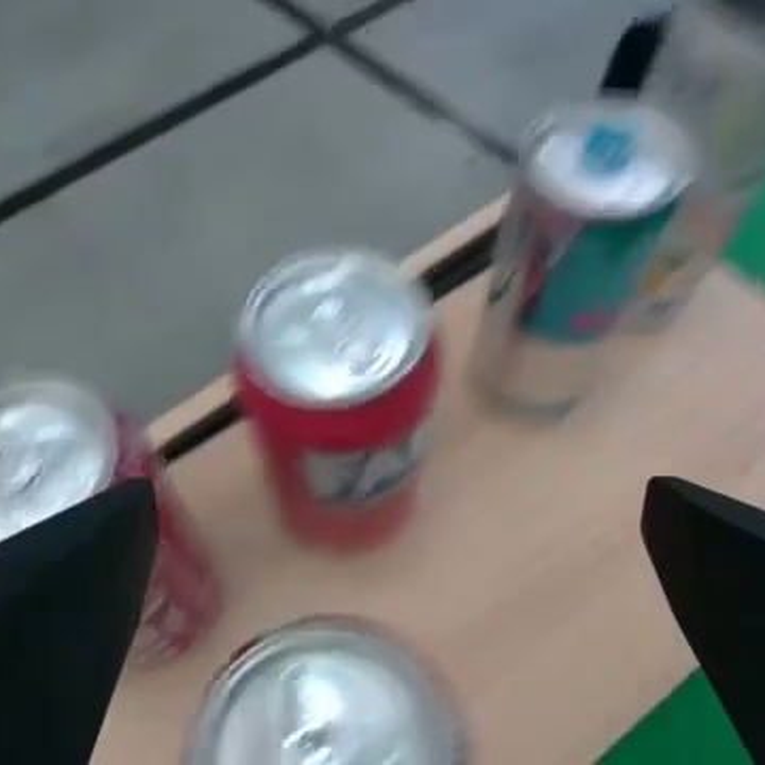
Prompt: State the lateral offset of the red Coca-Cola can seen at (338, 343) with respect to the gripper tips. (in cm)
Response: Left 1.0 centimetres

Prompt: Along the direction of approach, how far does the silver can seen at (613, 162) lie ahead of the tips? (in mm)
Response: Around 130 millimetres

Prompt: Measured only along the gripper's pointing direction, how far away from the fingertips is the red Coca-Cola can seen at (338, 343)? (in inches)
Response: Around 3.4 inches

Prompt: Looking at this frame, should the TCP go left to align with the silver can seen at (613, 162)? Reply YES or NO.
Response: NO

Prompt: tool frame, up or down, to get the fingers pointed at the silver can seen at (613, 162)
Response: Up

